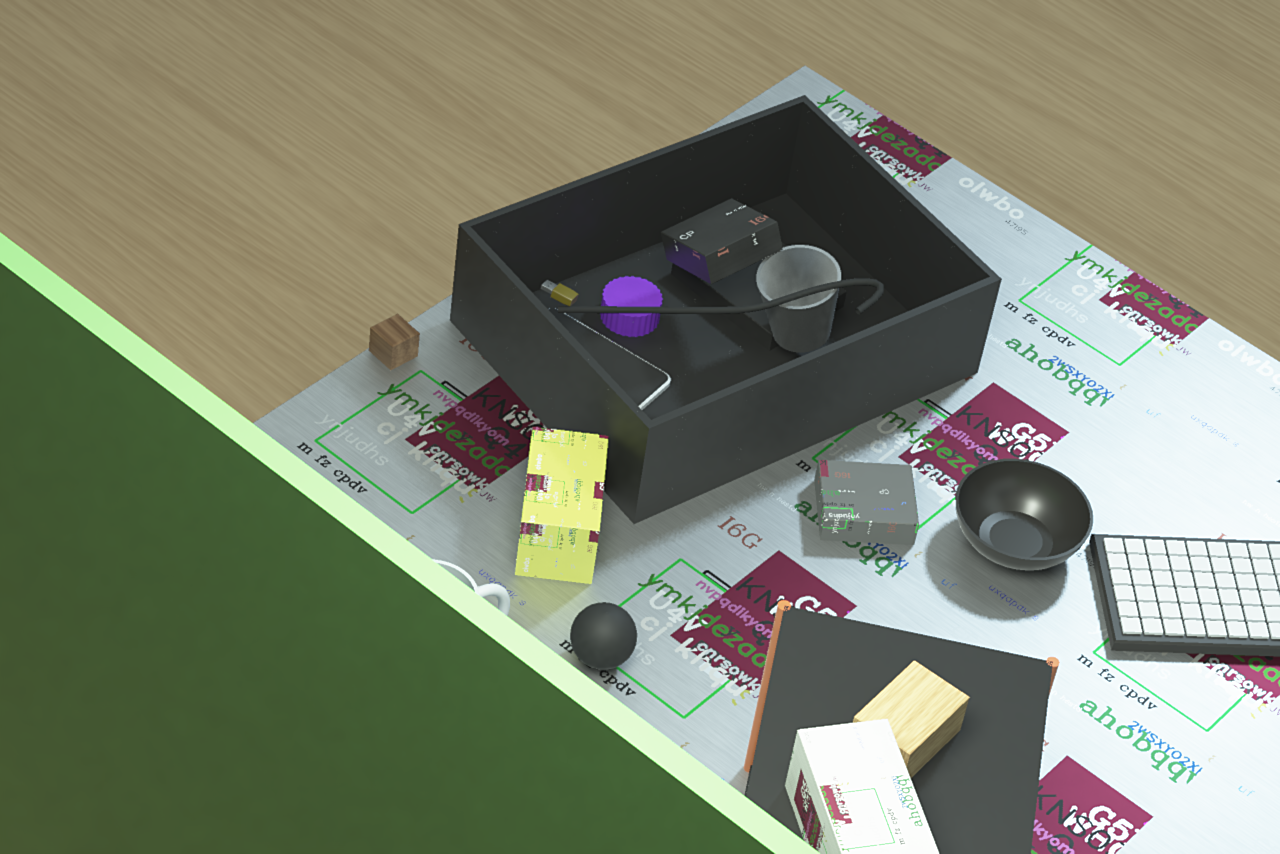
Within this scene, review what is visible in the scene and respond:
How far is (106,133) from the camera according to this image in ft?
14.770

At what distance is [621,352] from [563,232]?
0.128m

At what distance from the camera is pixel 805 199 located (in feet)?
10.250

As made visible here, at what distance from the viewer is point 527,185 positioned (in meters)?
4.523

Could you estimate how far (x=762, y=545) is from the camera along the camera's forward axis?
9.212 ft

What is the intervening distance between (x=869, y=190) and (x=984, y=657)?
691 mm

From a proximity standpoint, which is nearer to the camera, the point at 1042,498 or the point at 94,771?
the point at 94,771

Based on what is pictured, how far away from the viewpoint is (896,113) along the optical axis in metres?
4.733

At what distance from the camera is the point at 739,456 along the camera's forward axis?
284.1 cm

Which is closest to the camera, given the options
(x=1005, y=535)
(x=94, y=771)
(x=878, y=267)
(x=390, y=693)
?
(x=390, y=693)

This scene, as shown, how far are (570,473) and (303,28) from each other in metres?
2.117

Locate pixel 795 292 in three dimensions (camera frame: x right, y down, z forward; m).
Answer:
(0.141, -0.122, 2.890)

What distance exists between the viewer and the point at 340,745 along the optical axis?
224.9 cm

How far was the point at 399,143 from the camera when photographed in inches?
179.42

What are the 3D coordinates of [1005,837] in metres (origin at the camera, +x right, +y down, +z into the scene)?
(0.270, 0.303, 2.345)

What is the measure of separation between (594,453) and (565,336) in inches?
4.30

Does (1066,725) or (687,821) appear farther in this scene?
(1066,725)
